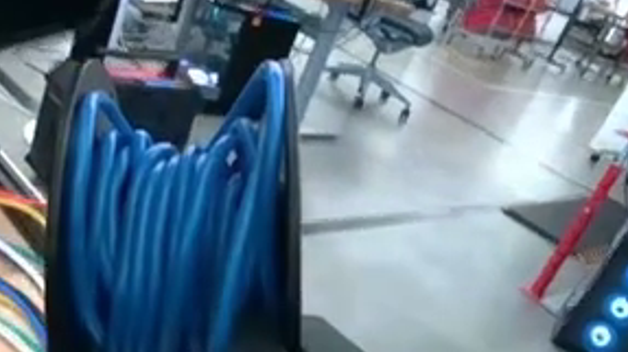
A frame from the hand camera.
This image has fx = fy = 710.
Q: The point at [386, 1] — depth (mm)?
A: About 3368 millimetres
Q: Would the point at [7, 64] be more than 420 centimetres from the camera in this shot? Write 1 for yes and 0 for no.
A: 0
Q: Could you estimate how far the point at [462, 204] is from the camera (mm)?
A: About 3551 millimetres
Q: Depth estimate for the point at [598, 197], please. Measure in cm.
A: About 281.1 centimetres
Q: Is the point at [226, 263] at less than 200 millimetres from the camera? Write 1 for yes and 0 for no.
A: 1
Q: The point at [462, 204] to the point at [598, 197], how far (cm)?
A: About 82.0 centimetres
